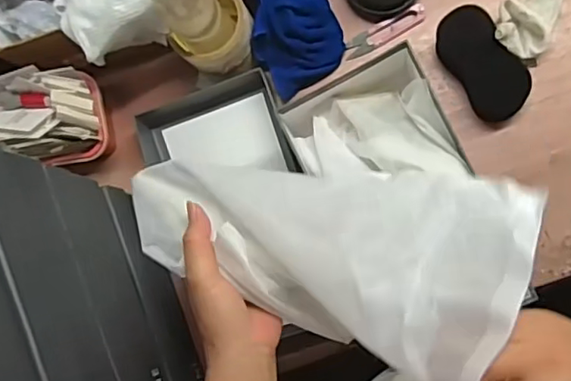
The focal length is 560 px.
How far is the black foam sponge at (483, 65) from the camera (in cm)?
62.8
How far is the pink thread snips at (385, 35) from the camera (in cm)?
65.8
